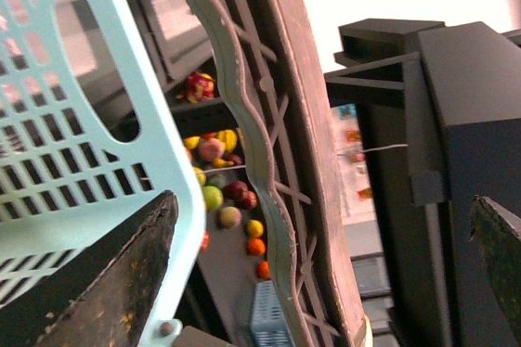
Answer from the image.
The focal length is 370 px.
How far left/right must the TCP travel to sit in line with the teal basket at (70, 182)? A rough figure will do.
It's 178 mm left.
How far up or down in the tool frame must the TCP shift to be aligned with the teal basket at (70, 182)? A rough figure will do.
It's 107 mm down in the gripper's frame.
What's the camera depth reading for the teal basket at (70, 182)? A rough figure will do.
It's about 282 mm away.
